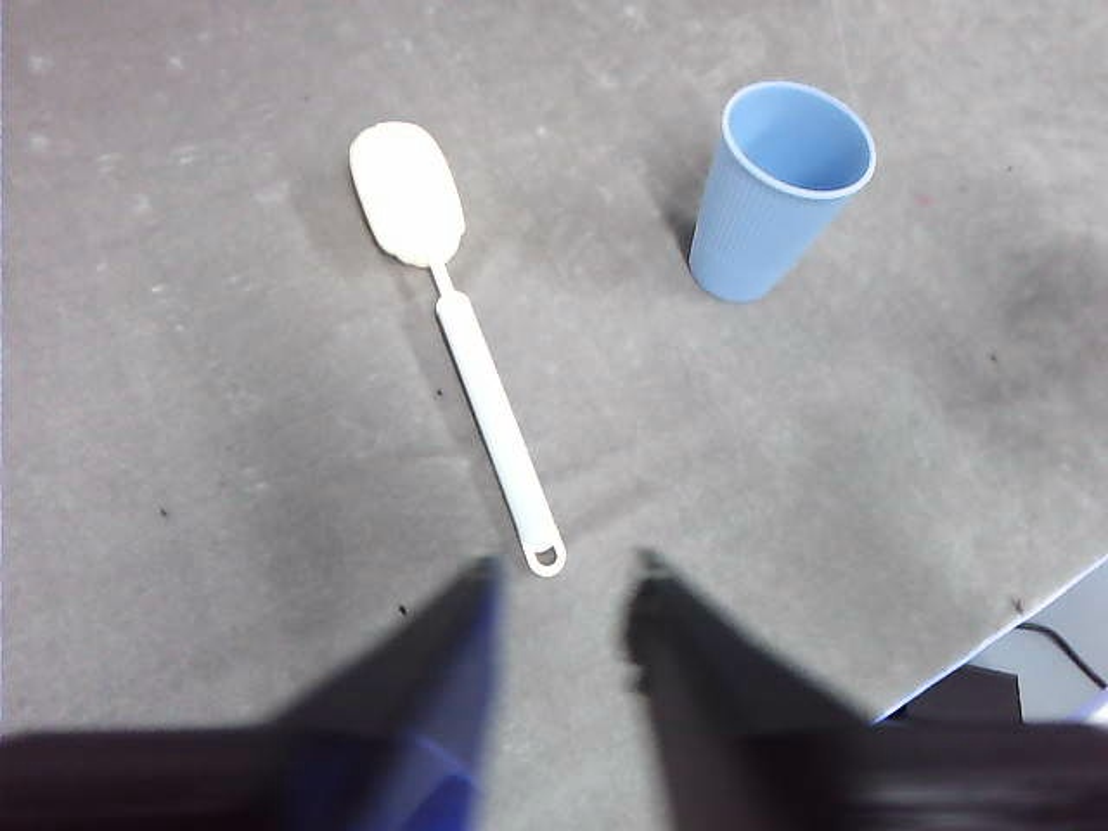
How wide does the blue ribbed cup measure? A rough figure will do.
approx. 69 mm
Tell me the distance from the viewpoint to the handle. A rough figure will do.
approx. 395 mm
